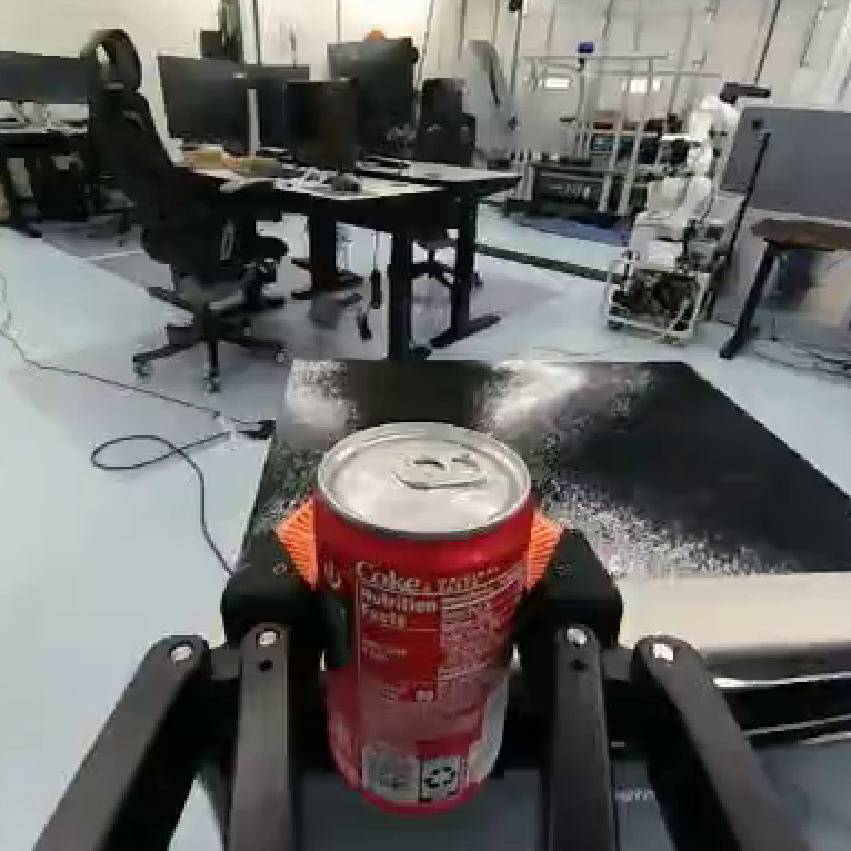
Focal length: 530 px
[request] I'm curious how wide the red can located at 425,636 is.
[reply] That'd be about 4.6 cm.
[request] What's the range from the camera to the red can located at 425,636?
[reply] Estimated at 12.9 cm.
